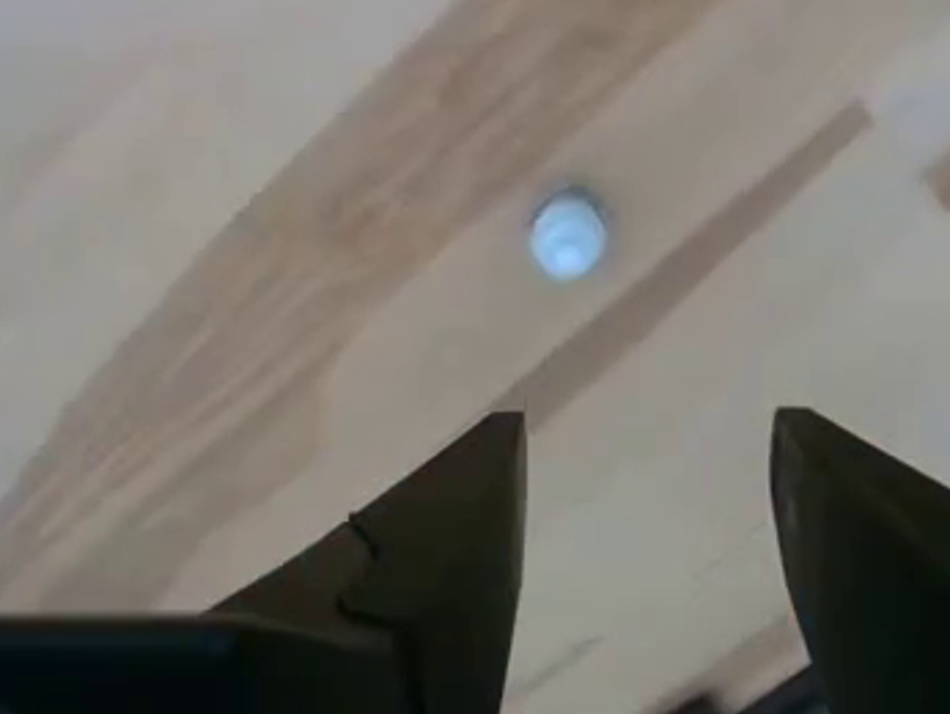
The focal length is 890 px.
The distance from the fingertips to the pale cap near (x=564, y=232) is 13.5 cm.
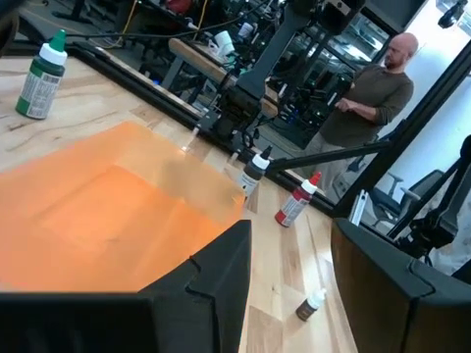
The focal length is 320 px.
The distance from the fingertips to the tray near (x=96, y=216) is 31.6 cm.
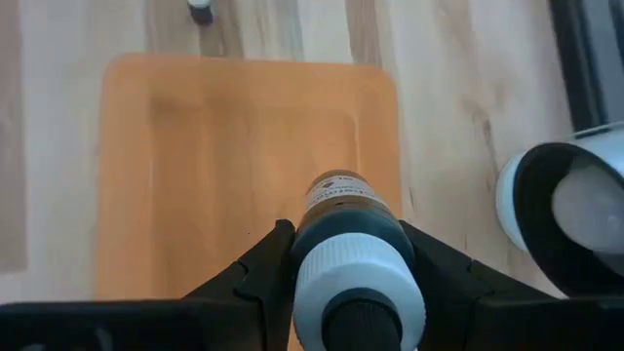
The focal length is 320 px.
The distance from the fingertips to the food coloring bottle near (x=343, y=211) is 3.0 cm.
